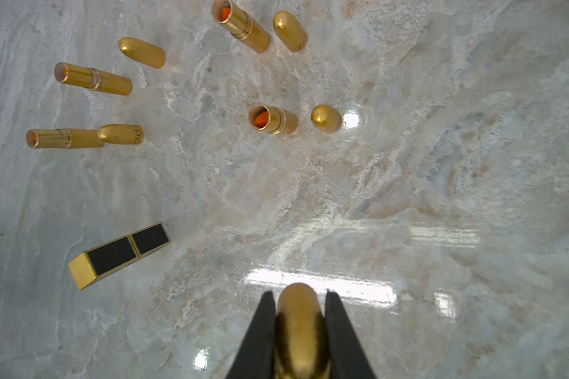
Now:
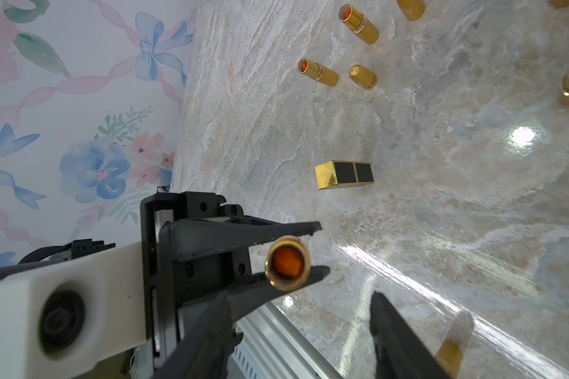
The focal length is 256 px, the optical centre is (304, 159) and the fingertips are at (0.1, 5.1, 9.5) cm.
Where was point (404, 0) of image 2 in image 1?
[132, 53]
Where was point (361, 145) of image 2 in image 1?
[148, 206]
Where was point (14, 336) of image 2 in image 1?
out of view
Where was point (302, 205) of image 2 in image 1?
[107, 291]
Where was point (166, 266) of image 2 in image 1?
out of view
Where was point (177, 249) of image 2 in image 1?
out of view
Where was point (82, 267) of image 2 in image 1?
out of view
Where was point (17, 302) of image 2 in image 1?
out of view
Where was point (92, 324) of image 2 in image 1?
out of view
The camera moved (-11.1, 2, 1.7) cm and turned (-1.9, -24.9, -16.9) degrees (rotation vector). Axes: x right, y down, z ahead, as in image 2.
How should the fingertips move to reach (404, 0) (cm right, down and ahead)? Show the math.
In image 1: (132, 53)
Lens distortion: small
With the camera's turn undone = (132, 53) rotated by (1.9, 24.9, 16.9) degrees = (293, 34)
Disparity in x = 293 - 404 = -111 px
Pixels from centre = 293 - 304 = -11 px
Depth = (focal length * move right - pixels from centre * move ahead) / disparity = (256 * (-11.1) - (-11) * 1.7) / (-111) = (-2841.6 - (-18.7)) / (-111) = -2822.9 / (-111) = 25.4 cm
Right of the camera: about 10.0 cm
Down from the camera: about -14.7 cm
From the fingertips = (right, down, depth) - fingertips = (10.0, -14.7, 25.4) - (0.1, 5.1, 9.5) = (9.9, -19.8, 15.9) cm
Is that point where the fingertips would close? no
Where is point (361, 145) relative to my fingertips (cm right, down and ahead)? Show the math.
In image 1: (148, 206)
Lens distortion: small
With the camera's turn undone = (148, 206) rotated by (1.9, 24.9, 16.9) degrees = (270, 166)
Disparity in x = 270 - 361 = -91 px
Pixels from centre = 270 - 304 = -34 px
Depth = (focal length * move right - pixels from centre * move ahead) / disparity = (256 * (-11.1) - (-34) * 1.7) / (-91) = (-2841.6 - (-57.8)) / (-91) = -2783.8 / (-91) = 30.6 cm
Right of the camera: about 6.8 cm
Down from the camera: about -1.5 cm
From the fingertips = (right, down, depth) - fingertips = (6.8, -1.5, 30.6) - (0.1, 5.1, 9.5) = (6.7, -6.6, 21.1) cm
Is that point where the fingertips would close? no
